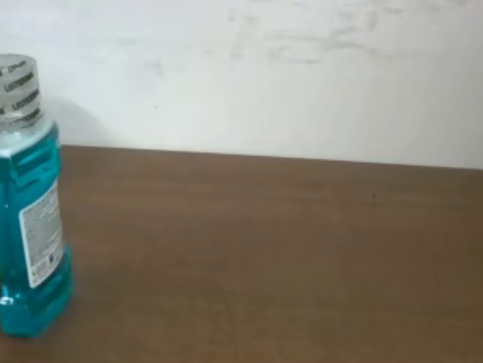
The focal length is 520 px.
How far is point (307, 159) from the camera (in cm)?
62.4
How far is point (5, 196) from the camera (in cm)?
29.2
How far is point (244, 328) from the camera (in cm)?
36.4
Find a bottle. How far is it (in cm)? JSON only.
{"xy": [16, 164], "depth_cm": 28.7}
